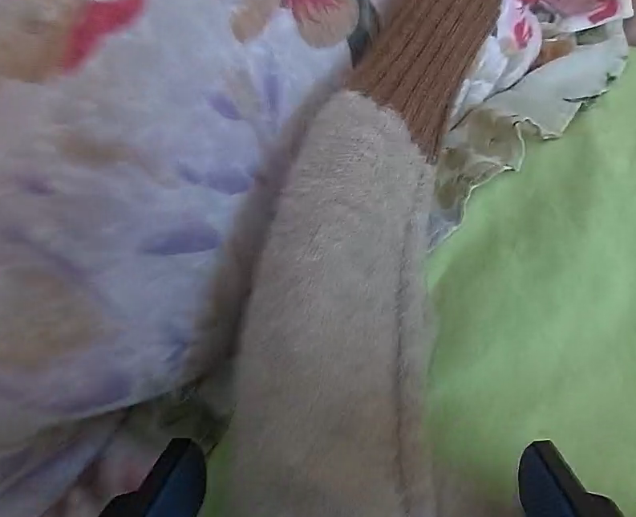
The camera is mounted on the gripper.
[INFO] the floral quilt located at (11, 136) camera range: 8.0cm
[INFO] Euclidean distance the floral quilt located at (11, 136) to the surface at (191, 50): 4.3cm
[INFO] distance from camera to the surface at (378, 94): 12.8cm
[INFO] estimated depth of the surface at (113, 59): 9.0cm
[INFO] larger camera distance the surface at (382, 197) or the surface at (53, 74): The surface at (382, 197)
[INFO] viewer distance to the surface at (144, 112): 9.8cm
